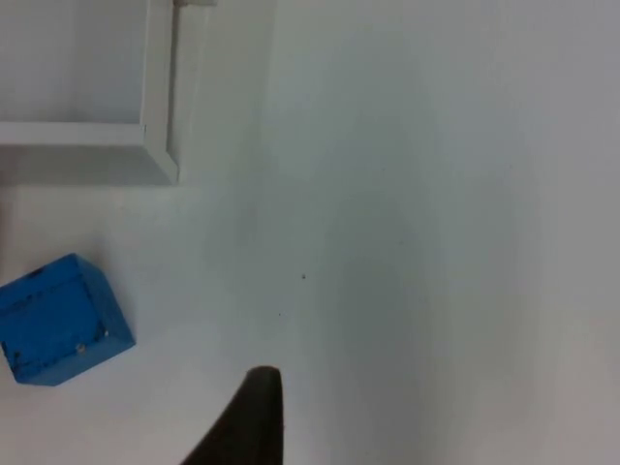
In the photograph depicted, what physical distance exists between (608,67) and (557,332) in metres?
0.182

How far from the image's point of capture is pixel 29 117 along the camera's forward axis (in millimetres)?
379

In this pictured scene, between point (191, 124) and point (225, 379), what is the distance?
162 mm

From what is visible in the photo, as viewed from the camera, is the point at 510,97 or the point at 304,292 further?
the point at 510,97

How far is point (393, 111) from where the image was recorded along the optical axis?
0.383 meters

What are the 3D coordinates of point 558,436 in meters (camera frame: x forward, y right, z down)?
(0.334, 0.140, 0.105)

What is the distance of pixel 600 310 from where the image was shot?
35.2cm

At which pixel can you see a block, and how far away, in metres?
(61,321), 0.300 metres

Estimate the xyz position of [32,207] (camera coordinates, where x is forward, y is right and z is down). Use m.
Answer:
(0.365, -0.169, -0.026)

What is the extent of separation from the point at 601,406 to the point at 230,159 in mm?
263

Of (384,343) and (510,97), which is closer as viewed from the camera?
(384,343)

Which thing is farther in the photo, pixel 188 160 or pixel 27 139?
pixel 188 160

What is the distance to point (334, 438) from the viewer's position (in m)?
0.333

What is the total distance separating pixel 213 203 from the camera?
0.366m

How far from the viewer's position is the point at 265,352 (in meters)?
0.344

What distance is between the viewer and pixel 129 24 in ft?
1.299

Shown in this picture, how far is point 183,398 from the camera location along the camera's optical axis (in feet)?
1.107
